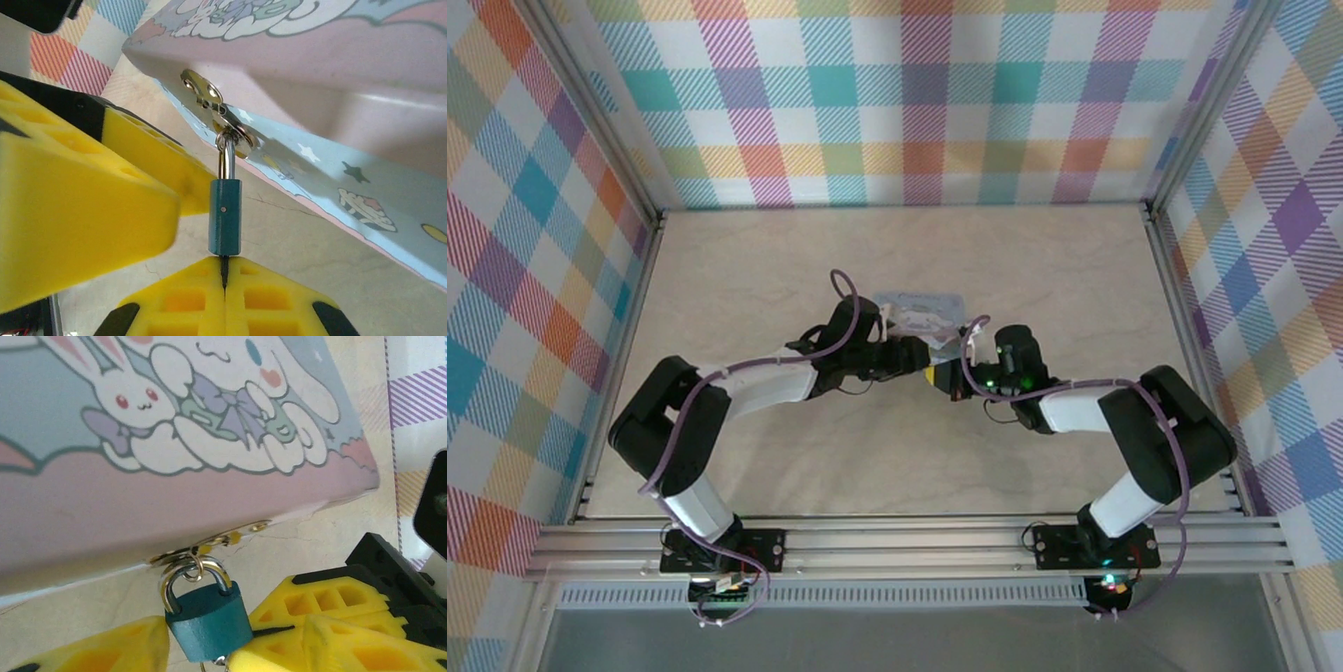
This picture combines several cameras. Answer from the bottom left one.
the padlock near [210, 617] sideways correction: 0.8 cm left
